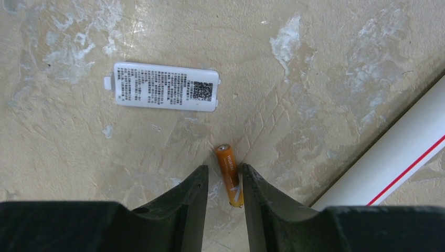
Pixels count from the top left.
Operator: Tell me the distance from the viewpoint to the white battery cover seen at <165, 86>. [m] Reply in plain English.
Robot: Close to 0.126 metres.
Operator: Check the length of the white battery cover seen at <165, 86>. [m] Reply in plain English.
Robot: Probably 0.056 metres.
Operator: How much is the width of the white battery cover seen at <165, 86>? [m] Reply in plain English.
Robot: roughly 0.023 metres
